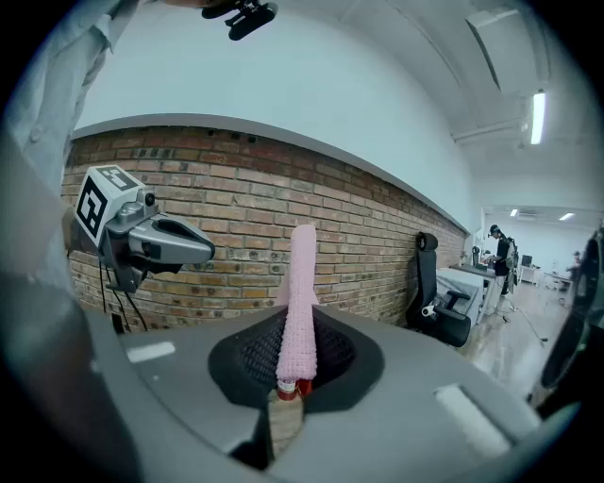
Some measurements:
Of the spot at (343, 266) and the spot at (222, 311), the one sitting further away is the spot at (343, 266).
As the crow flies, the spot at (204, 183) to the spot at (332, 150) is 0.597m.
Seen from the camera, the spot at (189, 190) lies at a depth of 0.495m.
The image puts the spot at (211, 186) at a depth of 0.531m.
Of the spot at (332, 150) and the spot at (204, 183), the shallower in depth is the spot at (204, 183).
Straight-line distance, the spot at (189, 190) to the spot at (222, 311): 0.574m.
